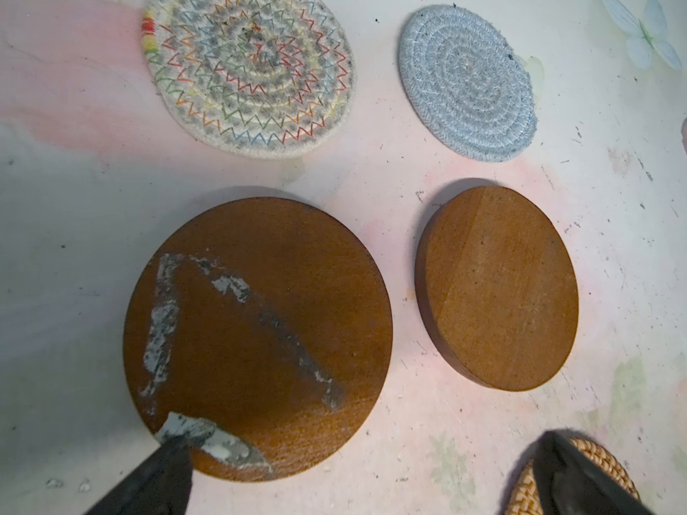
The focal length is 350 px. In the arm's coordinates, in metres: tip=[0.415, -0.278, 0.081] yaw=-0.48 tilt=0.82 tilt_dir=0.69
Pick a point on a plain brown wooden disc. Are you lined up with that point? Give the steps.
Plain brown wooden disc: pixel (268, 361)
Spot straight below the gripper: (305, 413)
Error right in the picture ≈ -0.016 m
Error up in the picture ≈ 0.019 m
Picture right, in the arm's axes = (cos(yaw), sin(yaw)) = (cos(-0.48), sin(-0.48)) = (0.887, -0.462)
Picture up, in the arm's axes = (-sin(yaw), cos(yaw)) = (0.462, 0.887)
Move = error right × picture right + error up × picture up = -0.016 × (0.887, -0.462) + 0.019 × (0.462, 0.887) = (-0.005, 0.024) m
Goal = tip + move = (0.415, -0.278) + (-0.005, 0.024) = (0.410, -0.254) m
Distance to move = √((-0.005)² + 0.024²) = 0.025 m
Lined up (within 0.02 m)? 0.025 ≥ 0.02, so no
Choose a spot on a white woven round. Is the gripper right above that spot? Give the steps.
White woven round: pixel (244, 42)
Spot straight below the gripper: (305, 413)
Error right in the picture ≈ -0.037 m
Error up in the picture ≈ 0.164 m
Picture right, in the arm's axes = (cos(yaw), sin(yaw)) = (cos(-0.48), sin(-0.48)) = (0.887, -0.462)
Picture up, in the arm's axes = (-sin(yaw), cos(yaw)) = (0.462, 0.887)
Move = error right × picture right + error up × picture up = -0.037 × (0.887, -0.462) + 0.164 × (0.462, 0.887) = (0.043, 0.163) m
Goal = tip + move = (0.415, -0.278) + (0.043, 0.163) = (0.458, -0.115) m
Distance to move = √(0.043² + 0.163²) = 0.169 m
Lined up (within 0.02 m)? 0.169 ≥ 0.02, so no
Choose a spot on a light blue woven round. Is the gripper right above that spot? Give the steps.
Light blue woven round: pixel (466, 83)
Spot straight below the gripper: (305, 413)
Error right in the picture ≈ 0.103 m
Error up in the picture ≈ 0.181 m
Picture right, in the arm's axes = (cos(yaw), sin(yaw)) = (cos(-0.48), sin(-0.48)) = (0.887, -0.462)
Picture up, in the arm's axes = (-sin(yaw), cos(yaw)) = (0.462, 0.887)
Move = error right × picture right + error up × picture up = 0.103 × (0.887, -0.462) + 0.181 × (0.462, 0.887) = (0.175, 0.113) m
Goal = tip + move = (0.415, -0.278) + (0.175, 0.113) = (0.590, -0.165) m
Distance to move = √(0.175² + 0.113²) = 0.208 m
Lined up (within 0.02 m)? 0.208 ≥ 0.02, so no
